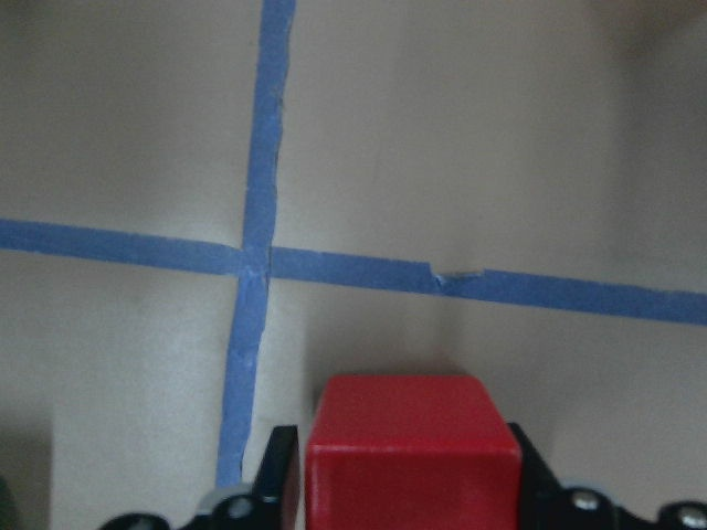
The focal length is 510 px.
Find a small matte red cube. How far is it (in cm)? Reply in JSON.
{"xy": [411, 452], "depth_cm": 12.0}
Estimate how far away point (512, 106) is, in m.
0.153
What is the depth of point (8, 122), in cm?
16.0
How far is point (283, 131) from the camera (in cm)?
15.7
